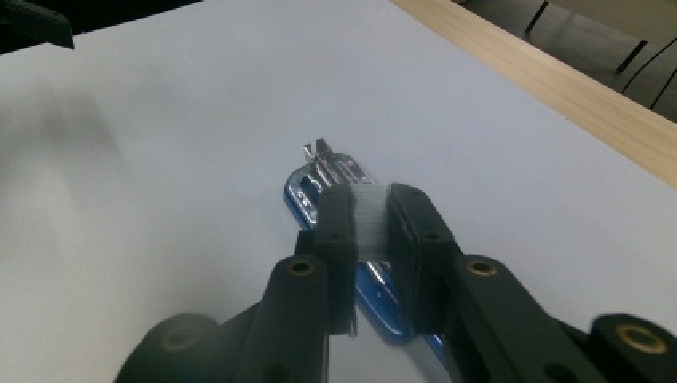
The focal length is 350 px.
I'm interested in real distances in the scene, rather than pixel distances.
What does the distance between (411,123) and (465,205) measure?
3.49 inches

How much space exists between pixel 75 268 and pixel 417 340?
0.22 metres

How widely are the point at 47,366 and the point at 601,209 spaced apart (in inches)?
14.05

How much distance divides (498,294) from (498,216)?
0.642ft

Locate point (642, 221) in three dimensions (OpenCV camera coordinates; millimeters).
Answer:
(205, 20, 232)

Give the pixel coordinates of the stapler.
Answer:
(320,181)

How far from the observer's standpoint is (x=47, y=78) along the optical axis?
1.161ft

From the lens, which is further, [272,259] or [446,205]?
[446,205]

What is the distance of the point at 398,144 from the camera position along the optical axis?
282 millimetres

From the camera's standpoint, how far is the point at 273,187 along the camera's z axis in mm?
260

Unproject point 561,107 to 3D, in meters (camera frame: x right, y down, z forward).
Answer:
(0.215, -0.080, 0.332)

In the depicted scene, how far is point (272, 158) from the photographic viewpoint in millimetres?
277

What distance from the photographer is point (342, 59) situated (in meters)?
0.35

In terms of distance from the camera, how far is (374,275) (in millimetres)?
199

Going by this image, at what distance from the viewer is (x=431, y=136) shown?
0.29 metres

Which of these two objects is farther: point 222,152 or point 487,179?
point 222,152

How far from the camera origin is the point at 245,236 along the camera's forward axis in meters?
0.23

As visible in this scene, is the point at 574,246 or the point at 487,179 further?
the point at 487,179
